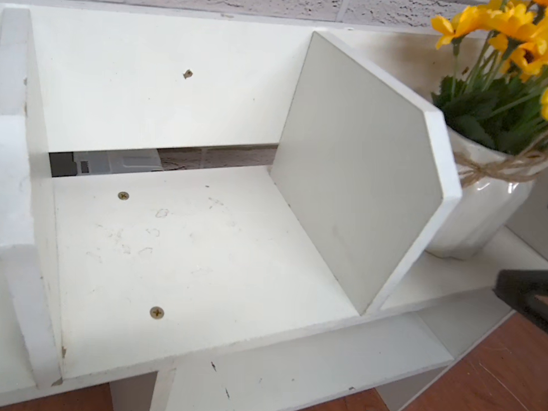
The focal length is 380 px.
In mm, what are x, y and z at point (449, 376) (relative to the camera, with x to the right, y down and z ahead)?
(220, 210, 555)

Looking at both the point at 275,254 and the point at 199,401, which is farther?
the point at 199,401

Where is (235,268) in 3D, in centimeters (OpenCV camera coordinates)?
(-2.6, 3.7, 23.9)

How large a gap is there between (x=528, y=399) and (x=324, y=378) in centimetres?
36.2

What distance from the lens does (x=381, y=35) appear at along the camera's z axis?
0.290 m

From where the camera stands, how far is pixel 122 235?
0.742ft

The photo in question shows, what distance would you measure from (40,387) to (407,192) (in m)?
0.196

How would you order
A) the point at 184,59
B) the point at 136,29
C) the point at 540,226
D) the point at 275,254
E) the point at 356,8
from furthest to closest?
the point at 356,8
the point at 540,226
the point at 275,254
the point at 184,59
the point at 136,29

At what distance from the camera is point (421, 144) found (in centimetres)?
20.1

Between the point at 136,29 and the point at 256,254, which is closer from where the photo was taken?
the point at 136,29

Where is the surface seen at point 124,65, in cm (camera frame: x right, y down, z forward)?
(-8.9, -7.8, 21.0)

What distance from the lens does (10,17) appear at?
0.157 m

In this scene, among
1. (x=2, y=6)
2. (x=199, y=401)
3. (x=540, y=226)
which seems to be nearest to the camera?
(x=2, y=6)

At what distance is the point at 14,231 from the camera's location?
3.82 inches

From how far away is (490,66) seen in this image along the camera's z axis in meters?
0.277

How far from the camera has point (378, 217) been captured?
0.745 ft

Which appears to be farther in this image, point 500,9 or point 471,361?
point 471,361

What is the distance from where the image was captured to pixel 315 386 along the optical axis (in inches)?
13.49

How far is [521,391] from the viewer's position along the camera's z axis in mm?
576

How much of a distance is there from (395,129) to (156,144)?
0.146 m

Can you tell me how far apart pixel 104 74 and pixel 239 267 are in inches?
5.44

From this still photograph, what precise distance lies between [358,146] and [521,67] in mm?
102
